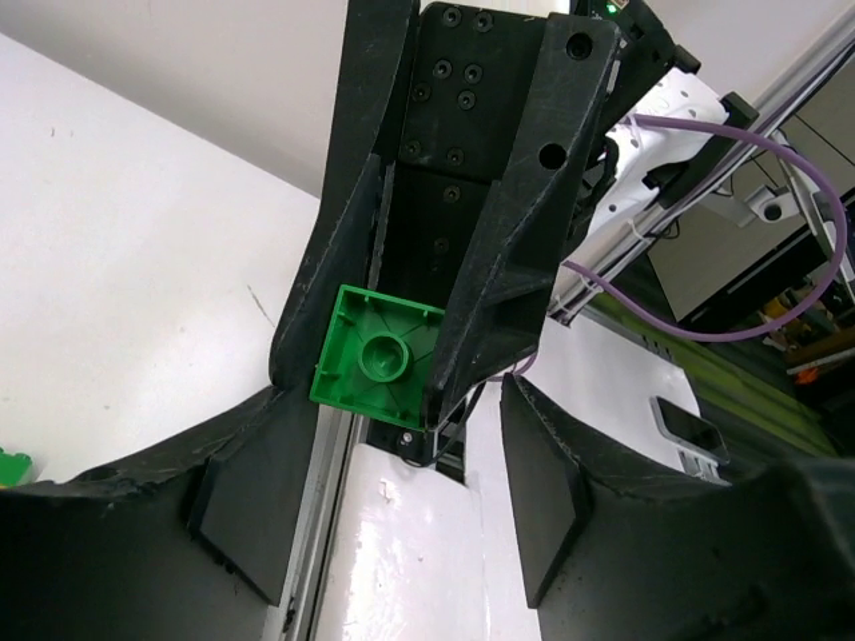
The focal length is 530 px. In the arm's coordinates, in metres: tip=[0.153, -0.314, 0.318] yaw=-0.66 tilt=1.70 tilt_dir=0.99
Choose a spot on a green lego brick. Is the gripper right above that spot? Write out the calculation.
Green lego brick: at (372, 373)
Where the gripper would land: (406, 383)
Gap right in the image ~ -0.014 m
Gap up in the image ~ -0.007 m
Image right, in the arm's axes = (cos(yaw), sin(yaw)) = (cos(-0.66), sin(-0.66)) = (0.790, -0.613)
Image up, in the arm's axes = (-sin(yaw), cos(yaw)) = (0.613, 0.790)
Move = gap right * image right + gap up * image up = -0.014 * (0.790, -0.613) + (-0.007) * (0.613, 0.790) = (-0.015, 0.003) m
Target = tip + move = (0.153, -0.314) + (-0.015, 0.003) = (0.138, -0.311) m
Distance to move = sqrt((-0.015)**2 + 0.003**2) = 0.015 m
Lined up (within 0.02 m)? 0.015 < 0.02, so yes
